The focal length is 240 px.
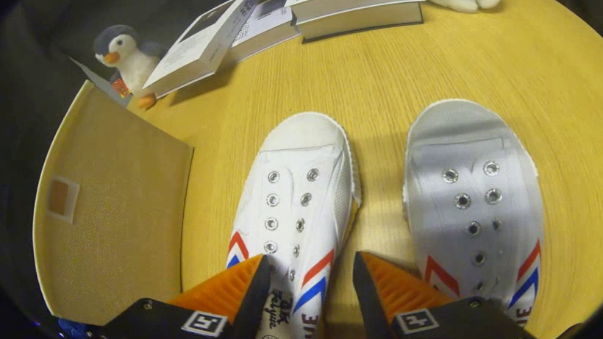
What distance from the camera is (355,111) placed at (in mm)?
218

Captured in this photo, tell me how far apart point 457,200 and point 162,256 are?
27.9 centimetres

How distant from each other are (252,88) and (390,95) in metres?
0.186

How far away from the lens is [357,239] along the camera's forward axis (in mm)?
176

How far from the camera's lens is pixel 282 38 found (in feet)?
1.043

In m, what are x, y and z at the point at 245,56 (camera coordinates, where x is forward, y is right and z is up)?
(0.349, -0.094, 0.210)

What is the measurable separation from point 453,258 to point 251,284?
0.106 m

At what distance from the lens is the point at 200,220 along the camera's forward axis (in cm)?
26.0

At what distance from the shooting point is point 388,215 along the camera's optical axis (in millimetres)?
172

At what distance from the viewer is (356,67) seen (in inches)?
9.35

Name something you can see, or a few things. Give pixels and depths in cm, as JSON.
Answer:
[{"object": "table", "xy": [459, 66], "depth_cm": 17.9}]

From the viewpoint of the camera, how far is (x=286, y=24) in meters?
0.297

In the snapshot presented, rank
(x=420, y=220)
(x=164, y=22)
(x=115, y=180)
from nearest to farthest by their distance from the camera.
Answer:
(x=420, y=220)
(x=115, y=180)
(x=164, y=22)

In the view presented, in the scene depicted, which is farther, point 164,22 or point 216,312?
point 164,22

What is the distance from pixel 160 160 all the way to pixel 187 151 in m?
0.052

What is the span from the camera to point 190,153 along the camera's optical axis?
0.304 meters

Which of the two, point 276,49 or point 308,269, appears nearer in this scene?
point 308,269

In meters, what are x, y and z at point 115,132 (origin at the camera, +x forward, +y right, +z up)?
(0.195, -0.196, 0.042)
